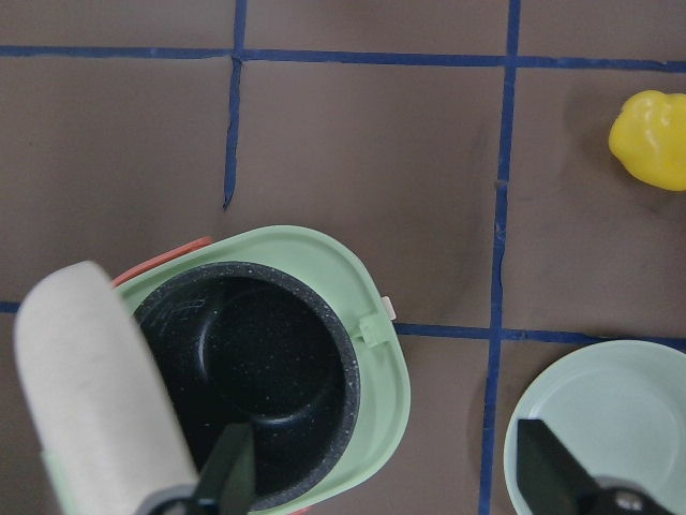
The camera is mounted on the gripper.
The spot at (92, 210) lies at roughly 45.9 centimeters from the camera.
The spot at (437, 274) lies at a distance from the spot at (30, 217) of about 38.2 centimeters.
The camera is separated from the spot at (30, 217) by 46.2 centimeters.
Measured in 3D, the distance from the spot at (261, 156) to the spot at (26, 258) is 24.2 centimeters.
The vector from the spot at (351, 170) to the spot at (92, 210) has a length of 24.2 centimeters.
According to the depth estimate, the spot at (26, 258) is 46.3 centimeters from the camera.
